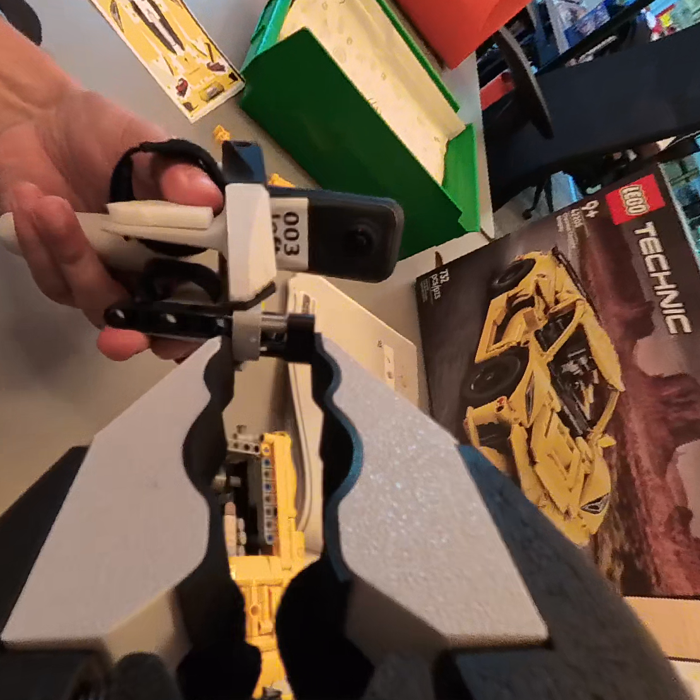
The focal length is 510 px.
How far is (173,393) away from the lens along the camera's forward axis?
104mm

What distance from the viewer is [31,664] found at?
0.170ft

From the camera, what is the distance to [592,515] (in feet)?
1.512

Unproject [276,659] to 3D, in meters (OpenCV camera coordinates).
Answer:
(-0.042, 0.169, 0.255)

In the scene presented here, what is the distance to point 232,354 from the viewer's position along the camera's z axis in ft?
0.451

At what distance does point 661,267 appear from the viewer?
1.673ft

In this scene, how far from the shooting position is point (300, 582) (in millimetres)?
288

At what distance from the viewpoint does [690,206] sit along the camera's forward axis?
486.6 centimetres

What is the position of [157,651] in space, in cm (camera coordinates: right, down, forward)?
(-2.6, 4.1, 6.1)

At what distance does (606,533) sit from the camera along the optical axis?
450 mm

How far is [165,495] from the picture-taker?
7.8 centimetres
